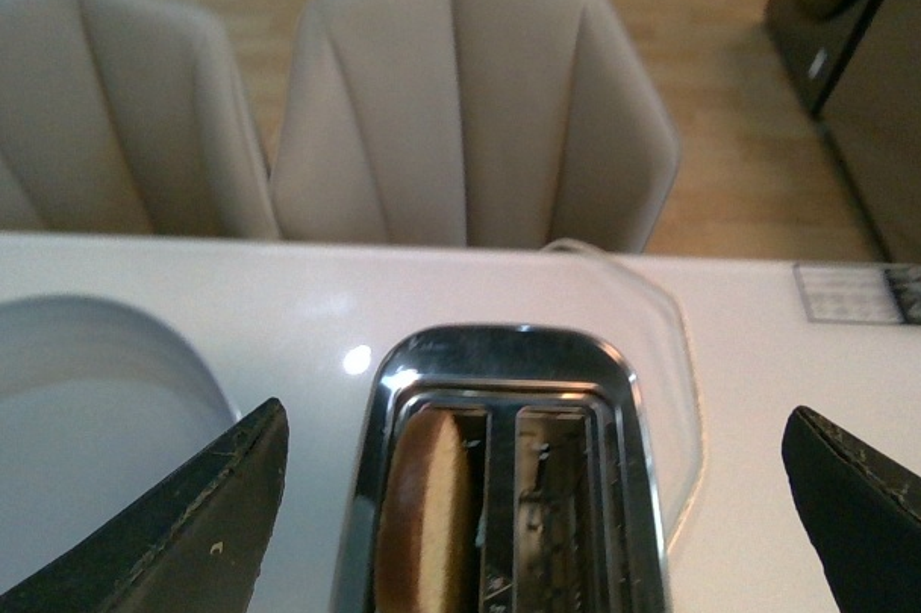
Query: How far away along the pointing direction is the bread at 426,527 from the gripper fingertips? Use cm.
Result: approx. 9.5 centimetres
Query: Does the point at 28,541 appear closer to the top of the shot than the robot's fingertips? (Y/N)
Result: N
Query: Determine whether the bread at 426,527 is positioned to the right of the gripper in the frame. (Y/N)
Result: N
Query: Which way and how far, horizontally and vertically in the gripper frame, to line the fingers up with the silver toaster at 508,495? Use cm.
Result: right 0.3 centimetres / down 16.9 centimetres
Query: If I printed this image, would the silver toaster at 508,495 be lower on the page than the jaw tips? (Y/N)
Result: Y
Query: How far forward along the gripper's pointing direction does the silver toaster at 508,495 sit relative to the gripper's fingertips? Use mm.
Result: approx. 133 millimetres
